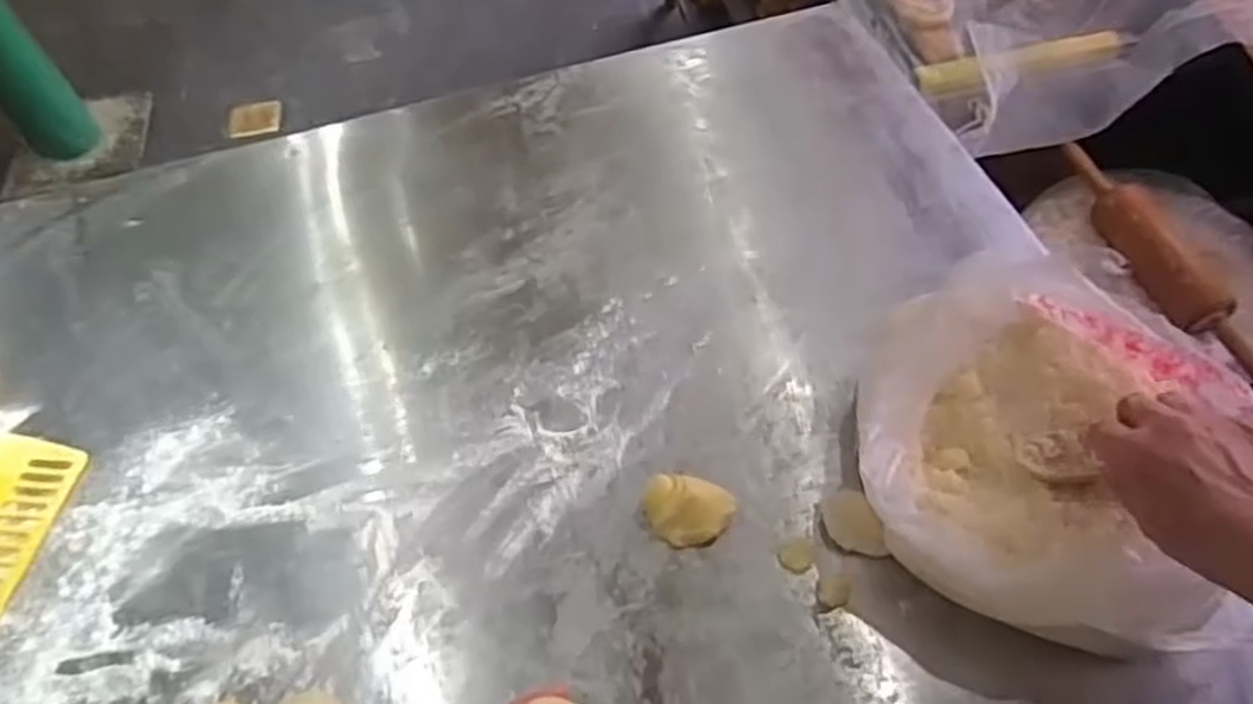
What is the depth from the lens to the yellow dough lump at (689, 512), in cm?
60.7
